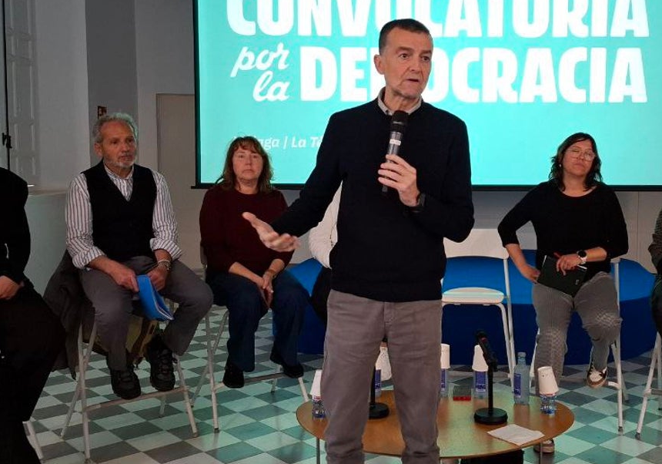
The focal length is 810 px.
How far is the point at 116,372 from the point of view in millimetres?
3348

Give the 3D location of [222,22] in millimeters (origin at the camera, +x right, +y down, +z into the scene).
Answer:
(-853, -1635, 6288)

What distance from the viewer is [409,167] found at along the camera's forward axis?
6.29 feet

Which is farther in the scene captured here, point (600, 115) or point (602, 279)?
point (600, 115)

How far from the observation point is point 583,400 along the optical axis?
3.99m

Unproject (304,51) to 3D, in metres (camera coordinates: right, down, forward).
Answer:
(-0.21, -1.41, 6.28)

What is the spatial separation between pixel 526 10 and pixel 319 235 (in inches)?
133

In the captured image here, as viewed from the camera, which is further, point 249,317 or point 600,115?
point 600,115

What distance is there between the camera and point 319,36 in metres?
6.25

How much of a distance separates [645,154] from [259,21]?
126 inches

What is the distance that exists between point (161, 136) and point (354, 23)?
2613 millimetres

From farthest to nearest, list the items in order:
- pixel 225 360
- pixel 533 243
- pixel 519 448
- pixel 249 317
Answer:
1. pixel 533 243
2. pixel 225 360
3. pixel 249 317
4. pixel 519 448

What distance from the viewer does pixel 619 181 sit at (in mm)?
6469

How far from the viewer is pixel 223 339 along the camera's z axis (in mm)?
5422

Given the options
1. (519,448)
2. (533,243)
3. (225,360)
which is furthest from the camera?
(533,243)

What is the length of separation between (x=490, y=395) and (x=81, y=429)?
1.86 meters

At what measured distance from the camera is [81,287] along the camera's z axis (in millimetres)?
3360

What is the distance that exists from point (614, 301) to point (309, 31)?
11.6 feet

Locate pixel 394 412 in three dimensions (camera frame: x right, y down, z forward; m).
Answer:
(0.23, 0.66, 2.98)

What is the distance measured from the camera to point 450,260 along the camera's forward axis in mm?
6471

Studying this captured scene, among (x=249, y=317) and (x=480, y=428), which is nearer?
(x=480, y=428)

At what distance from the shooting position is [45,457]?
10.6ft

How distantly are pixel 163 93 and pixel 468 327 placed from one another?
14.5 feet
